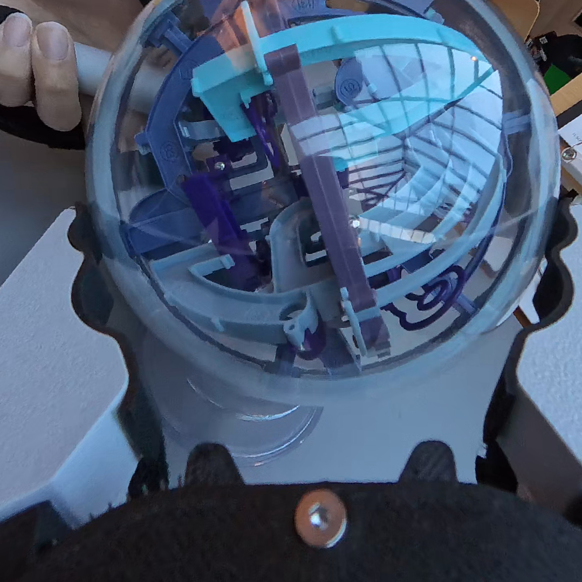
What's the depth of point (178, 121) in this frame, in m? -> 0.118 m
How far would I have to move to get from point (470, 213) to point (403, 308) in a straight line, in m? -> 0.032 m
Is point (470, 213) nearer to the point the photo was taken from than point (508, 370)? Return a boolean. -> False
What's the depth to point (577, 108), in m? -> 0.386 m
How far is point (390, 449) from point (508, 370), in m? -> 0.211 m
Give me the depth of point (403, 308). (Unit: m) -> 0.120 m
